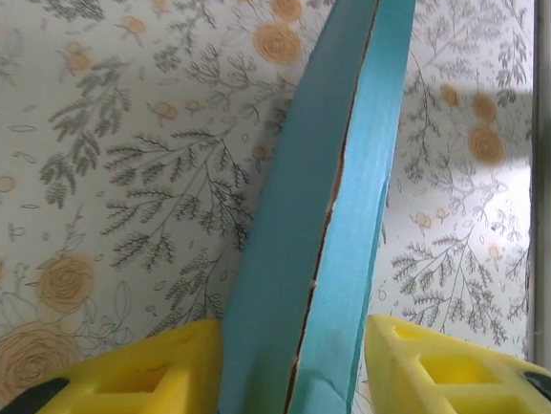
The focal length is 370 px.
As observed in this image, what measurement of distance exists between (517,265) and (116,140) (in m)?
0.314

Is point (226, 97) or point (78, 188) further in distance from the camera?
point (226, 97)

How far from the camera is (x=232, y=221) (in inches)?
9.41

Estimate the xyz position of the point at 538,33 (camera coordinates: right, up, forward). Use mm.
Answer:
(295, 194, 400)

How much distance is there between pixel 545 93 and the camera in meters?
0.369

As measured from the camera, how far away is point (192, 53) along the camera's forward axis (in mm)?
266

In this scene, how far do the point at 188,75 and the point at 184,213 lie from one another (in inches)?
3.96

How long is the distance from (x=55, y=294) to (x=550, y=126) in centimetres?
43.9

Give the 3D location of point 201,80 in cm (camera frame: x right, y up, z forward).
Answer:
(-5.2, 8.9, 26.2)

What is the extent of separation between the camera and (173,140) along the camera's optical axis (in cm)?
24.4

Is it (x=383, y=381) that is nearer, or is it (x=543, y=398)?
(x=543, y=398)

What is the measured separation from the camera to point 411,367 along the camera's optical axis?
0.066m

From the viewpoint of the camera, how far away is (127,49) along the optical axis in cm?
25.3

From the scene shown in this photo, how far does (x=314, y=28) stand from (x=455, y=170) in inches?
6.58

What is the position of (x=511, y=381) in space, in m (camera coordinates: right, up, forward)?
(0.039, -0.029, 0.060)

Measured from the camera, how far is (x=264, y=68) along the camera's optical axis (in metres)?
0.280

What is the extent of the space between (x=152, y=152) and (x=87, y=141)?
0.038 m

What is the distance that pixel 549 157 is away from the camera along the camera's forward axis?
0.344m

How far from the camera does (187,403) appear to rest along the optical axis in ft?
0.220

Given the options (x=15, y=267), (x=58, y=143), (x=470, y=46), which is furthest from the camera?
(x=470, y=46)

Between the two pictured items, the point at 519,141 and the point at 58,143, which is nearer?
the point at 58,143

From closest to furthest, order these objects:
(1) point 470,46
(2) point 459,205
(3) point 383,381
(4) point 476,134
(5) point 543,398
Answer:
1. (5) point 543,398
2. (3) point 383,381
3. (2) point 459,205
4. (4) point 476,134
5. (1) point 470,46

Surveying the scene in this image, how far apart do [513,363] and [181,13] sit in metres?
0.292
